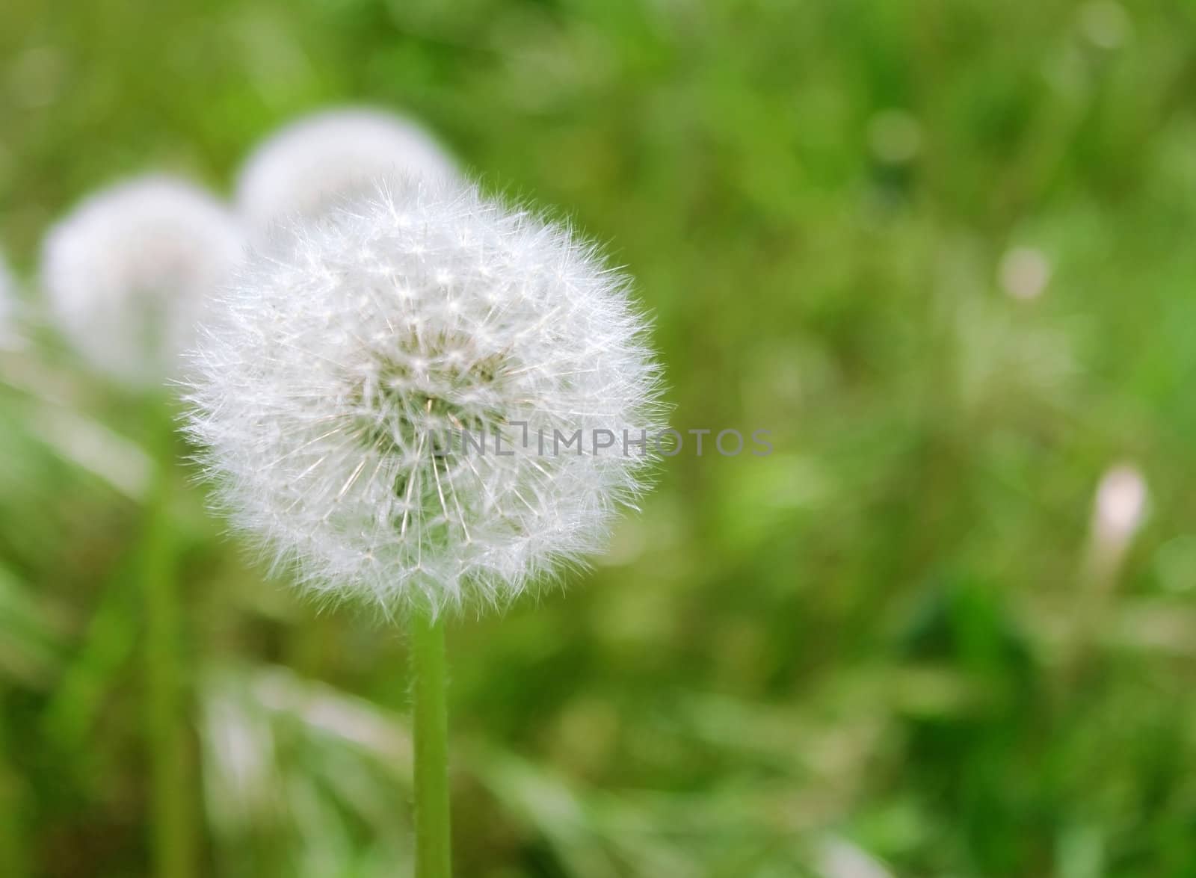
The dandelion seed @ (x=416, y=379) lies at roughly 18.6 cm from the camera.
From the dandelion @ (x=333, y=161) to the dandelion seed @ (x=416, y=379) it is 13.4 cm.
The photo places the dandelion @ (x=333, y=161) at a depth of 31.1 cm.
In the real scene, point (x=574, y=409) and point (x=730, y=443) are separated by 19.8 cm, point to point.
From the viewpoint of this photo, point (x=574, y=409) is 18.8 cm away.
The scene depth at point (x=820, y=382) is 41.9 cm.
The scene depth at point (x=730, y=443) is 38.4 cm.
The z-distance from the camera to point (x=579, y=277) is 19.8 cm.
